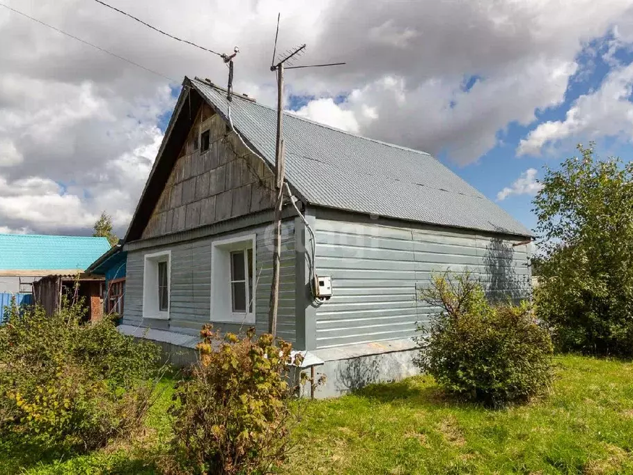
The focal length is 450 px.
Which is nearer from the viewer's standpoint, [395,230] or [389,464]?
[389,464]

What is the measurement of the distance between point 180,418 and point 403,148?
13097 millimetres

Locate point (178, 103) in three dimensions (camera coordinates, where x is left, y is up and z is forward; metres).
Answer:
(3.50, 3.40, 11.43)

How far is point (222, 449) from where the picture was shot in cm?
391

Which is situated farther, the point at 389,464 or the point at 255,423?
the point at 389,464

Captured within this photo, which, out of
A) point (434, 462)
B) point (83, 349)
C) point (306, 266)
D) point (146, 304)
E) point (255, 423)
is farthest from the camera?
point (146, 304)

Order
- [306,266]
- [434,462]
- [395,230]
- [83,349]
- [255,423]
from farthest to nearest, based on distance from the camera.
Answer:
[395,230] > [306,266] > [83,349] > [434,462] > [255,423]

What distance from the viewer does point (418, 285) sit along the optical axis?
955cm

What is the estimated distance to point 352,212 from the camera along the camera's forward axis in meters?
8.31

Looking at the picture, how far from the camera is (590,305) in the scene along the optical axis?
1072 cm

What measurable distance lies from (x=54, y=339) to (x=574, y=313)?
36.8 feet

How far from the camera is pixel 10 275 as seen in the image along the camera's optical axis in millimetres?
19447

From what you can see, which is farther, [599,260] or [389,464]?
[599,260]

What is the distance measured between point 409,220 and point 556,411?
14.5 ft

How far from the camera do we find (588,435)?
5.04m

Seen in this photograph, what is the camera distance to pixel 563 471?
4.37 meters

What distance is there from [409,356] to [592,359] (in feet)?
14.7

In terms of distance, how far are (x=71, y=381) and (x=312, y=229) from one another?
414 cm

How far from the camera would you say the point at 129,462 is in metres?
4.90

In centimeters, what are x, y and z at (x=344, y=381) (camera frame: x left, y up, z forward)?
(-47, -245, 763)

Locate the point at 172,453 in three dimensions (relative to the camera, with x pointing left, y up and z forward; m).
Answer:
(1.34, -2.00, 4.18)

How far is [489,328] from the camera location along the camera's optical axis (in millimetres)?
6450

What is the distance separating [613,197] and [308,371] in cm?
880
